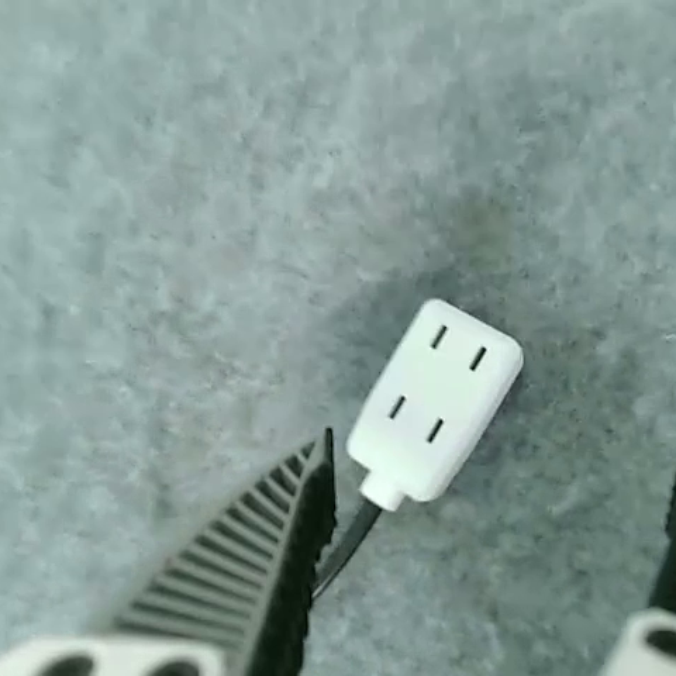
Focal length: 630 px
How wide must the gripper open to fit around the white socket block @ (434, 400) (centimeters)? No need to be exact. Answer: 3 centimeters.
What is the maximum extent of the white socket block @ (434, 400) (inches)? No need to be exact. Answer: 2 inches.
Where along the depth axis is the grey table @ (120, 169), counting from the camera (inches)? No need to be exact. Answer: 9 inches.
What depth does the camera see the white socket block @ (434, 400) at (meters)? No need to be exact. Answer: 0.17 meters.
